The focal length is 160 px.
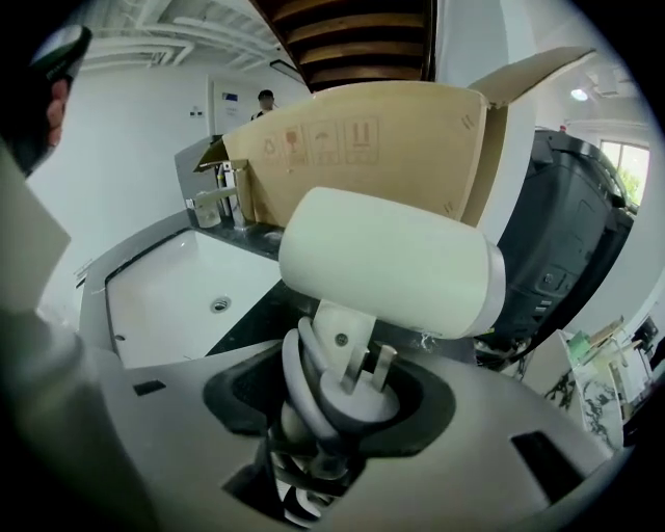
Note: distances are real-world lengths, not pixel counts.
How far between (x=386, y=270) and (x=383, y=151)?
216mm

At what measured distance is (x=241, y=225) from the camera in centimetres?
37.6

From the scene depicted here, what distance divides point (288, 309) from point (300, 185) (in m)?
0.237

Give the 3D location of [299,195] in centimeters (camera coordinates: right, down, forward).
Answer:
(-6.8, -14.3, 31.0)

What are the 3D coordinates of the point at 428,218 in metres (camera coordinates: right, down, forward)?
(0.047, -0.022, 0.068)

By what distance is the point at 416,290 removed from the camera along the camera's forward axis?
62 mm

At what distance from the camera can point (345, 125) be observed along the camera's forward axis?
0.611ft

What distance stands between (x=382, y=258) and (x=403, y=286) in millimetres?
15

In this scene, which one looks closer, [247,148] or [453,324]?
[453,324]

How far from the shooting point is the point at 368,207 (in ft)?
0.236

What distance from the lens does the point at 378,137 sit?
0.183 m

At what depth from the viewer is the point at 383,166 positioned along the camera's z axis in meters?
0.208

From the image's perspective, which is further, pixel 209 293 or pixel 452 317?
pixel 209 293

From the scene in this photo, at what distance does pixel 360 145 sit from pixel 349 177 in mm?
53

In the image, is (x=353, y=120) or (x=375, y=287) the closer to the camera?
(x=375, y=287)

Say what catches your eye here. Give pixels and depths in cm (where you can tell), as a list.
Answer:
- white basin (177, 280)
- white hair dryer (389, 265): 6.4 cm

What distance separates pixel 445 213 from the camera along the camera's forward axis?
215mm

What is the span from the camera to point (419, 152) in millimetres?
173
